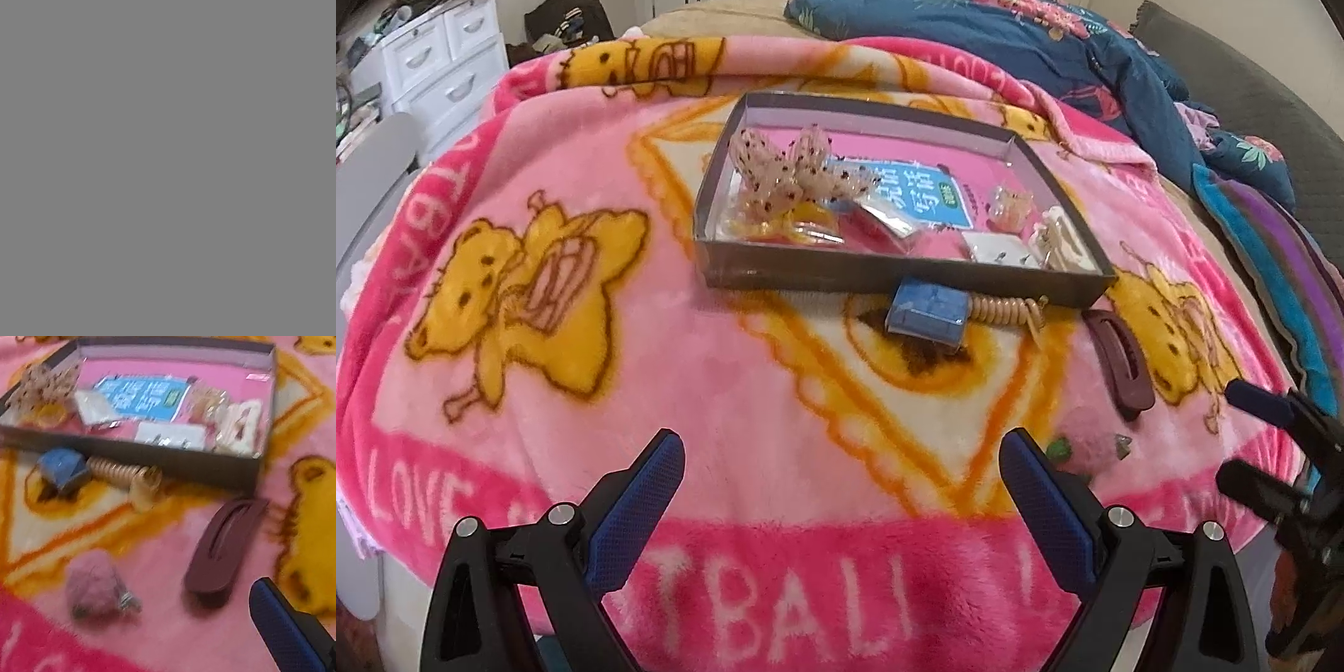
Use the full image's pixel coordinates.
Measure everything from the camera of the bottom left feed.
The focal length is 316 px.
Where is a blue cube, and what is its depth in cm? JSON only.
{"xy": [62, 466], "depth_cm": 26.1}
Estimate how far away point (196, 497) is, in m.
0.246
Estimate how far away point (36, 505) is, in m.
0.272
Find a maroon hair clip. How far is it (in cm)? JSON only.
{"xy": [225, 551], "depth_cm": 18.7}
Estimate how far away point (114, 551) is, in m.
0.225
